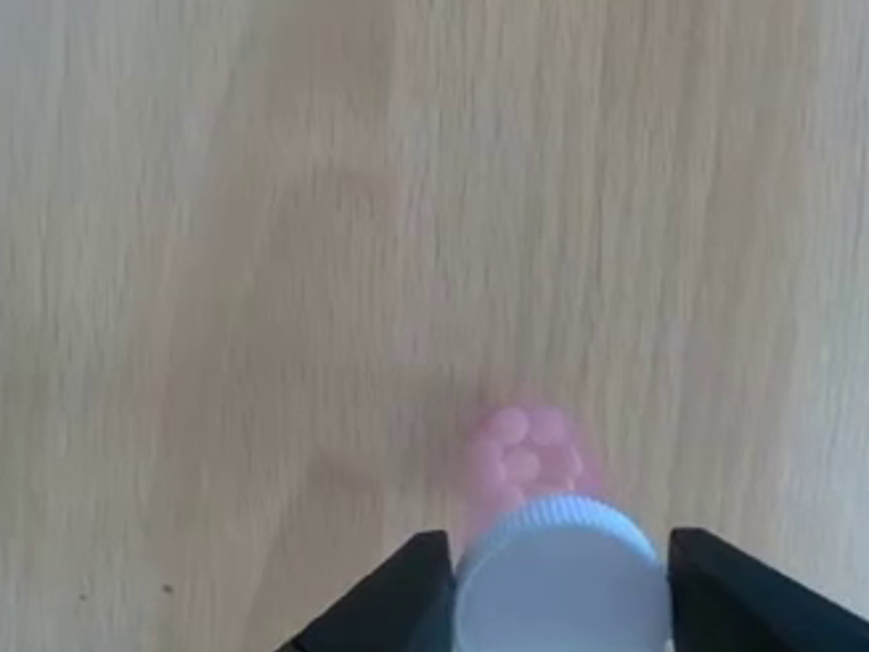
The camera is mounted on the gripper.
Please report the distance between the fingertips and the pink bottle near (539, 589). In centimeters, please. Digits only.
1.0
